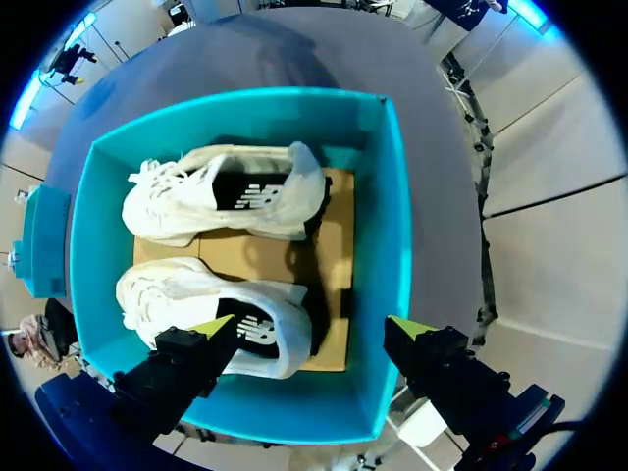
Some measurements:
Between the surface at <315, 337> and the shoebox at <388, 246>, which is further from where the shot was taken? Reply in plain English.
Comparing how far the shoebox at <388, 246> and the surface at <315, 337> are from the camera, the farther is the surface at <315, 337>.
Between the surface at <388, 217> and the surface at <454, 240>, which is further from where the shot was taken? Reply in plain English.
Comparing how far the surface at <454, 240> and the surface at <388, 217> are from the camera, the farther is the surface at <454, 240>.
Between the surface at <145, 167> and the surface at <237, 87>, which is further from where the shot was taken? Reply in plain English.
Comparing how far the surface at <237, 87> and the surface at <145, 167> are from the camera, the farther is the surface at <237, 87>.
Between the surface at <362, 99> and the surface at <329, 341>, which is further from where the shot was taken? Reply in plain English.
Comparing how far the surface at <329, 341> and the surface at <362, 99> are from the camera, the farther is the surface at <329, 341>.
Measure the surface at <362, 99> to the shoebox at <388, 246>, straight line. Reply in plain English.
distance from the surface at <362, 99> to the shoebox at <388, 246> is roughly 123 mm
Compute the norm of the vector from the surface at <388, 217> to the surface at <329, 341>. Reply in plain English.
The real-world distance between the surface at <388, 217> and the surface at <329, 341> is approximately 183 mm.
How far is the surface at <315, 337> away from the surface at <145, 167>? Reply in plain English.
The surface at <315, 337> and the surface at <145, 167> are 305 mm apart.
